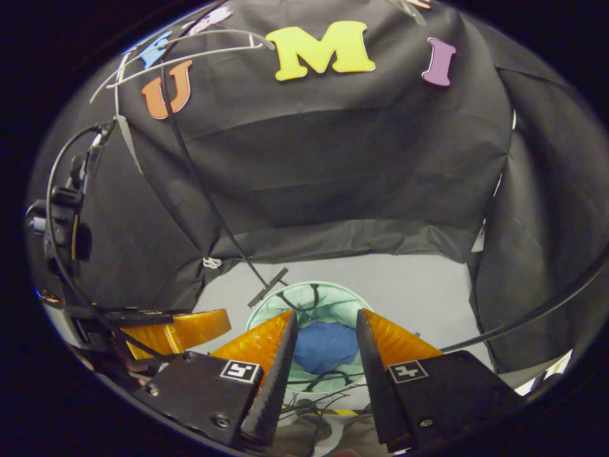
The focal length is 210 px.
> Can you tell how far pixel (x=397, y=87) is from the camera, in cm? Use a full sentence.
Looking through the camera, pixel (x=397, y=87) is about 45.4 cm away.
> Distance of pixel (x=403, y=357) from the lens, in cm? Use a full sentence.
In this image, the depth of pixel (x=403, y=357) is roughly 7.5 cm.
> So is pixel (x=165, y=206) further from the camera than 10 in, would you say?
yes
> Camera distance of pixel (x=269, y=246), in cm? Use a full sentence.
The estimated depth of pixel (x=269, y=246) from the camera is 100.7 cm.
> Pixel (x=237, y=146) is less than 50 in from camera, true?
yes
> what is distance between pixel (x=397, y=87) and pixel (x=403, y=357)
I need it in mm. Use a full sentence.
From pixel (x=397, y=87) to pixel (x=403, y=357) it is 755 mm.
